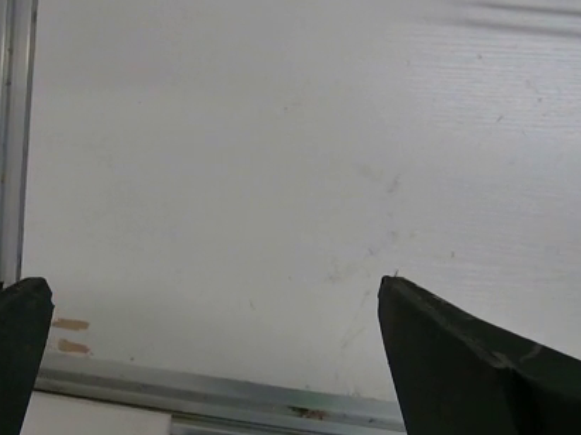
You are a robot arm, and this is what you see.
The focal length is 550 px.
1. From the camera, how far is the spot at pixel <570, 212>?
40.4 cm.
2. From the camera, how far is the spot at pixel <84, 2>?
40.8 cm.
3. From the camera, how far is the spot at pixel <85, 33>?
40.9 cm.
